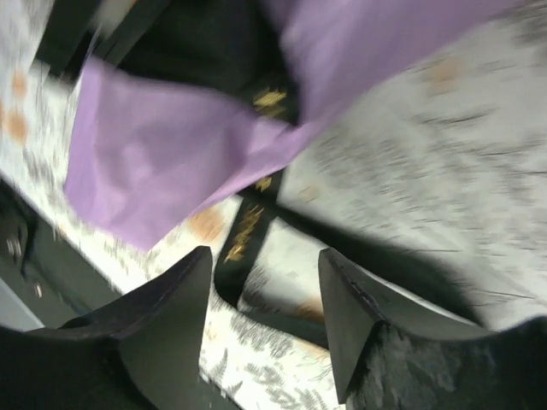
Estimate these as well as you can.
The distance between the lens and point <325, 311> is 0.132 metres.
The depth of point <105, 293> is 0.329 metres.
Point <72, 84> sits 0.142 metres from the camera.
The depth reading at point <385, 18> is 0.179 metres.
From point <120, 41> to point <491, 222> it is 0.183 metres.
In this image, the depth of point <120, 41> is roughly 0.133 metres.
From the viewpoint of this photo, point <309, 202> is 0.222 metres away.
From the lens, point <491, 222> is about 0.182 metres away.
